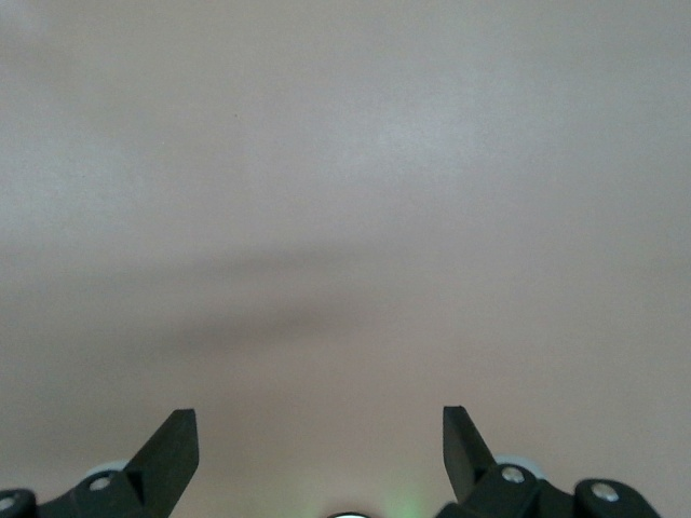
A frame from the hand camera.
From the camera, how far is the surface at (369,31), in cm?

57.8 centimetres

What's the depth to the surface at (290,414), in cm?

67.9 centimetres

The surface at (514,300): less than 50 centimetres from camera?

no

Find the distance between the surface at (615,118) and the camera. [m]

0.591 metres

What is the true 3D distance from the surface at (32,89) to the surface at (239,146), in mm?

306 millimetres

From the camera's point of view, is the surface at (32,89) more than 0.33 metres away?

yes

